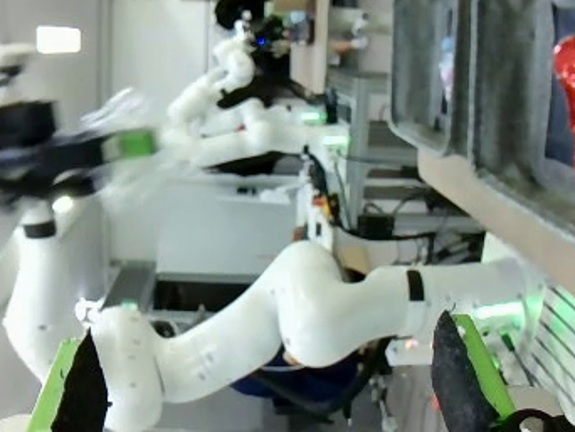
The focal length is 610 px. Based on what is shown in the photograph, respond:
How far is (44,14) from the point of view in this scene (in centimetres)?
377.2

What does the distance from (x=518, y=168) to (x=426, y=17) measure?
1.274ft

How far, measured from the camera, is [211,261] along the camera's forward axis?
5577 mm

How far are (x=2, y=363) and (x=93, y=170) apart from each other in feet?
10.26

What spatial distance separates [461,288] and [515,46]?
1.446 ft

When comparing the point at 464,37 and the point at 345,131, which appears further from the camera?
the point at 345,131

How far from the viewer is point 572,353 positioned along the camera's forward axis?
78.2cm

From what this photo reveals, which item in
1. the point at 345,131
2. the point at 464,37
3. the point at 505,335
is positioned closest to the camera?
the point at 464,37

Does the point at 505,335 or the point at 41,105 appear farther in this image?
the point at 505,335

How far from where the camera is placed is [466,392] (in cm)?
11.8

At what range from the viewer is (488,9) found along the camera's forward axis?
596mm

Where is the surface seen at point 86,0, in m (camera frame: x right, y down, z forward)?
(-1.672, -1.794, 4.740)

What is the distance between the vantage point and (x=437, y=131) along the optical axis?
0.93 metres

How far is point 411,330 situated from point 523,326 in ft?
0.60

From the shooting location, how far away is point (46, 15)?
381.6cm

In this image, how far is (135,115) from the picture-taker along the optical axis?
54.8 cm

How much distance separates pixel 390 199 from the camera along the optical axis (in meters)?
2.66

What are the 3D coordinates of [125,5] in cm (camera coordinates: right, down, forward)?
(-154.8, -201.3, 553.1)

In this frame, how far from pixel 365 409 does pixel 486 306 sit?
170.01 inches

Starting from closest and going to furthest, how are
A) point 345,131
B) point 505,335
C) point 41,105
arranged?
point 41,105 < point 505,335 < point 345,131

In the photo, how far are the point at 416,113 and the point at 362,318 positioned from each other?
332 mm

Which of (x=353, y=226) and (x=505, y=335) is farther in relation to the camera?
(x=353, y=226)

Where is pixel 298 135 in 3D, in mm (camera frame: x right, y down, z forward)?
(45, -323, 2462)
